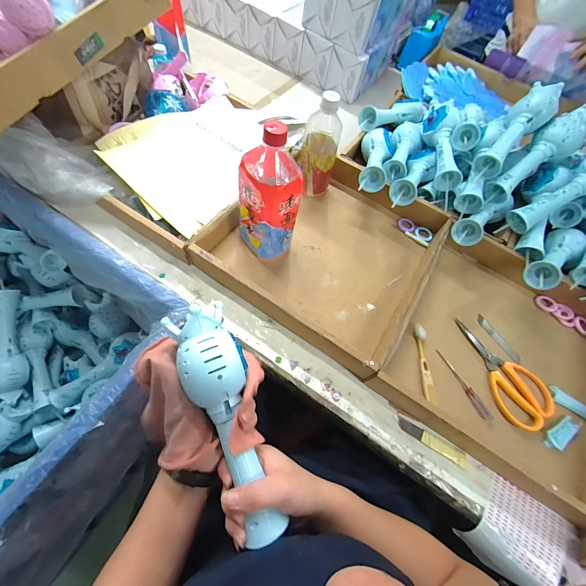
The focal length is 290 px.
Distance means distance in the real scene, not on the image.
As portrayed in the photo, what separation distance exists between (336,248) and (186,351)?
1.197 feet

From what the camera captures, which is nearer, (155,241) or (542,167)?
(155,241)

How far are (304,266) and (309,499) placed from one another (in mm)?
352

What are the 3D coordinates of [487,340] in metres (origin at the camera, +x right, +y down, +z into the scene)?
(0.345, 0.085, 0.509)

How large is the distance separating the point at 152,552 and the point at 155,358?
0.18 metres

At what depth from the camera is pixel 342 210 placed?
1.992 feet

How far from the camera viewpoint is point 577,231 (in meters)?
0.56

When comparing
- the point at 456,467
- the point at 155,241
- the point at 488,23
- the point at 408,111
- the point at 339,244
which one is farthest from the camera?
the point at 488,23

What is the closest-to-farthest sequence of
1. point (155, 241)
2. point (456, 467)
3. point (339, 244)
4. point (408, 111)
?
point (456, 467), point (155, 241), point (339, 244), point (408, 111)

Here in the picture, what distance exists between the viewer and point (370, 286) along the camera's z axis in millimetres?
529

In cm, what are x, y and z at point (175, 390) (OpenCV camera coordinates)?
(-11.8, 9.8, 28.8)

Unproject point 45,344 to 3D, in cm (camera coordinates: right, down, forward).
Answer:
(-56.2, 11.6, 65.2)

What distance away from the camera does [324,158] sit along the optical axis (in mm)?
539

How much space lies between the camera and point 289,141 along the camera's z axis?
23.85 inches

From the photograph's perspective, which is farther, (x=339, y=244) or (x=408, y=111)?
(x=408, y=111)

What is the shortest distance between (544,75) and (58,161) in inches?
47.22

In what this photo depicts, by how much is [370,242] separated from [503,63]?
78.0cm

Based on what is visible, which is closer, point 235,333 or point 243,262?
point 235,333

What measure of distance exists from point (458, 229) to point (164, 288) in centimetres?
51.8

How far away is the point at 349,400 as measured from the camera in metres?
0.43

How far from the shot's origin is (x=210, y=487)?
0.987 ft

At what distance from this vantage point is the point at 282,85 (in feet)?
2.61

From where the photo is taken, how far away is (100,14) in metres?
0.42
